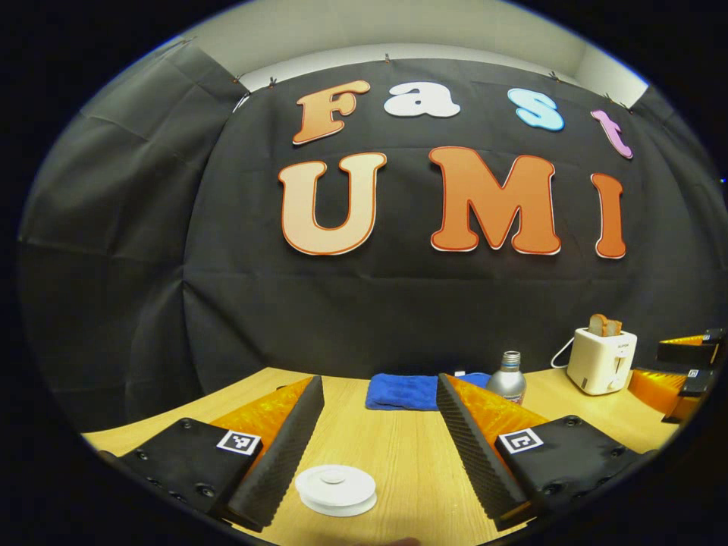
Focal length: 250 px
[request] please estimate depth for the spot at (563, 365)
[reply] 50.5 centimetres
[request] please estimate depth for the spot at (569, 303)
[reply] 49.6 centimetres
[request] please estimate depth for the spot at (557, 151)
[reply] 48.7 centimetres
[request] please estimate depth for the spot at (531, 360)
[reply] 53.2 centimetres
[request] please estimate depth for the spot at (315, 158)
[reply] 64.8 centimetres
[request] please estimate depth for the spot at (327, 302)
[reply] 64.0 centimetres
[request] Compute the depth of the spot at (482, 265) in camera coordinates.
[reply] 54.6 centimetres
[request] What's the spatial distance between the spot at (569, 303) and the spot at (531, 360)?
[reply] 21.5 centimetres
